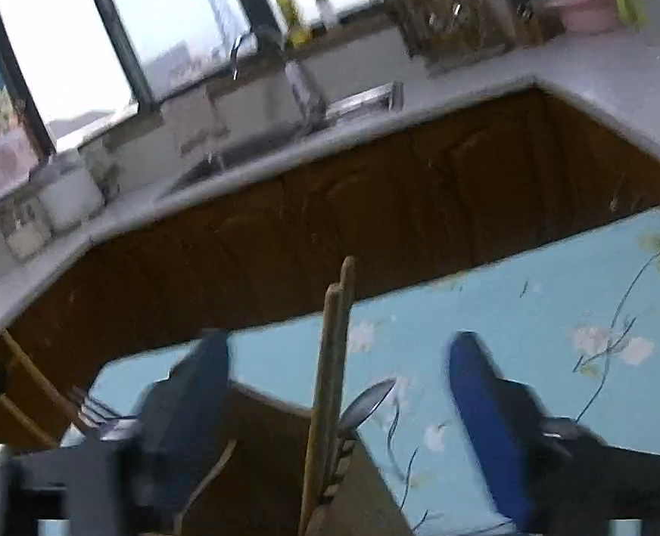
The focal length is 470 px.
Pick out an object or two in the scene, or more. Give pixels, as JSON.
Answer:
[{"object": "spoon", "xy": [370, 400]}]

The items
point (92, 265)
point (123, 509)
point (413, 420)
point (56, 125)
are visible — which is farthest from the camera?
point (56, 125)

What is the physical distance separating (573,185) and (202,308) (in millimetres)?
1152

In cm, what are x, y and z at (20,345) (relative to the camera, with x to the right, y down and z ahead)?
(-84.0, 23.5, 106.2)

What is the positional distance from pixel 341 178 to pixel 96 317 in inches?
35.25

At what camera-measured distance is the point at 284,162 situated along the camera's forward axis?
3.899 feet

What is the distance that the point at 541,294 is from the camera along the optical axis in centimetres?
42.4

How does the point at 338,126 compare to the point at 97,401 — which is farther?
the point at 338,126

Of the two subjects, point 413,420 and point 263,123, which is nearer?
point 413,420

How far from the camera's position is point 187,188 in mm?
1370

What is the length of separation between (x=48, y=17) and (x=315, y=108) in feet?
4.918

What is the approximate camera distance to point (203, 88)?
1649 millimetres

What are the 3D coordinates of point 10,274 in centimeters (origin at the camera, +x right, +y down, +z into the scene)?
(-121.0, 5.8, 147.1)

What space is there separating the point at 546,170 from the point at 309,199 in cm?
63.8

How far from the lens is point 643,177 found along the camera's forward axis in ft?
1.818

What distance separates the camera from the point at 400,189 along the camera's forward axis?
1.190m

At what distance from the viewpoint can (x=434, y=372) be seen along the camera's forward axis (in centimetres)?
40.4

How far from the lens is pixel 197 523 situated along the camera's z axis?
0.196 m
